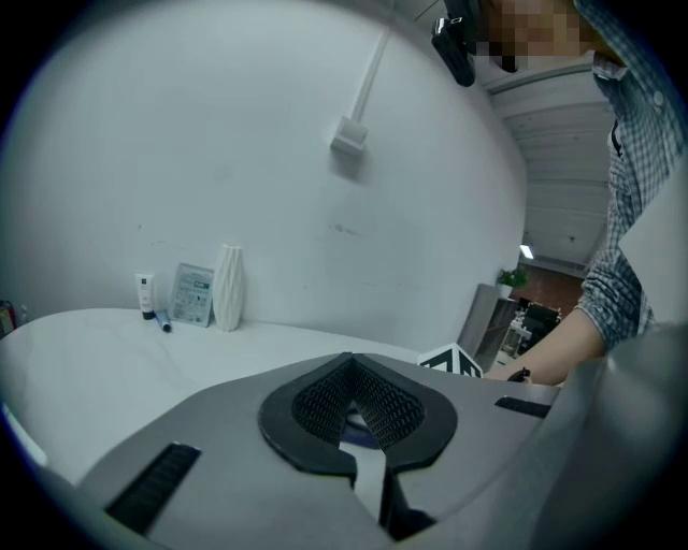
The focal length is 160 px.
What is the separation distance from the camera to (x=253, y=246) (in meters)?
0.387

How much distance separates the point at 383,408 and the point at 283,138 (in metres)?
0.549

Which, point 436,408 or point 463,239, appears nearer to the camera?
point 436,408

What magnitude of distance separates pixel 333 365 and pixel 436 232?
0.701 meters

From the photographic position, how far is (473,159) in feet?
2.108

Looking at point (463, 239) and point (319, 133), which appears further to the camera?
point (463, 239)

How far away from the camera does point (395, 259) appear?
56.9cm

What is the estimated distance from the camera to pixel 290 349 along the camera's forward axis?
36.7 cm

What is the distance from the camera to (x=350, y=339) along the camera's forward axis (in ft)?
1.595

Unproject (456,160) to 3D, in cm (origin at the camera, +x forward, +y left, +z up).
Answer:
(59.0, -51.3, 54.4)

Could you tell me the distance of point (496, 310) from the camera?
943 mm

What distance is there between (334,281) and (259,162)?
15.64 inches

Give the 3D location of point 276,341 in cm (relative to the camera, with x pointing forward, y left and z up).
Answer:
(38.2, 18.4, -17.1)

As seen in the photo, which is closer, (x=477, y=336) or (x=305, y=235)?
(x=305, y=235)

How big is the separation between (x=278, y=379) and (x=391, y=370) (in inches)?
2.44

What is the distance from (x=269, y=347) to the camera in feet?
1.144

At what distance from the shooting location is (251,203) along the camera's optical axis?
358 millimetres
